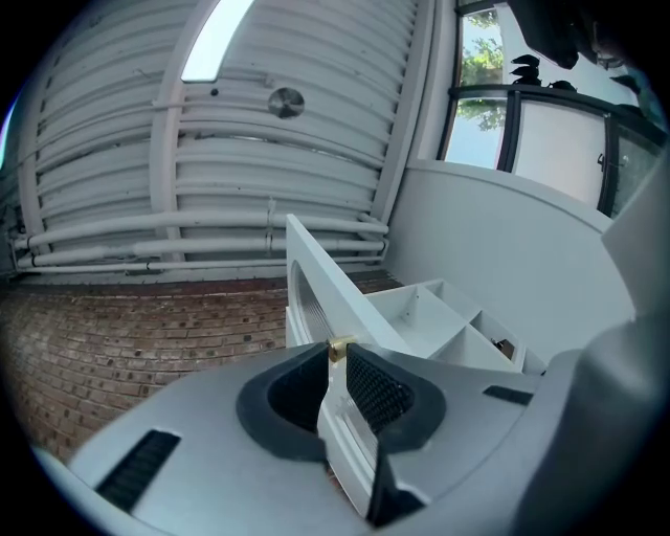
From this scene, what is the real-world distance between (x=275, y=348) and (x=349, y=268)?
1026 millimetres

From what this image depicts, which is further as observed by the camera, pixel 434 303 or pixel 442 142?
pixel 442 142

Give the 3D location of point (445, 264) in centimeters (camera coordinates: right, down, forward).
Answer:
(85.2, 0.0, 109.0)

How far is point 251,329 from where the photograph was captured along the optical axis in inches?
27.66

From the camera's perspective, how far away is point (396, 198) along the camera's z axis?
59.15 inches

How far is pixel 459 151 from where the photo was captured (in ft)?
3.605

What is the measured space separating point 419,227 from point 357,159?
852 millimetres

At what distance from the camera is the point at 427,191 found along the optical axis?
1.188 meters

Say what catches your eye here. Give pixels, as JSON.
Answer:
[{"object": "knob", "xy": [338, 348]}, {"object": "door", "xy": [315, 284]}]

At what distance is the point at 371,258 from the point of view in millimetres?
1473

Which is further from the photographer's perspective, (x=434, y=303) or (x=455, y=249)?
(x=455, y=249)

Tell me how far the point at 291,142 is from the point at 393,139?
3.226ft

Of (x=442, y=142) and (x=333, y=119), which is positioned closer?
(x=333, y=119)

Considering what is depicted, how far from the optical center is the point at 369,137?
48.94 inches

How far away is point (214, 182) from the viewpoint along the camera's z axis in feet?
3.013

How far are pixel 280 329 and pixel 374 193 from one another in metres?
1.553

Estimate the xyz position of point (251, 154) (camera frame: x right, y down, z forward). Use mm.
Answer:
(-621, -815, 953)

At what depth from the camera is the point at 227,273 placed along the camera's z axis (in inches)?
38.38
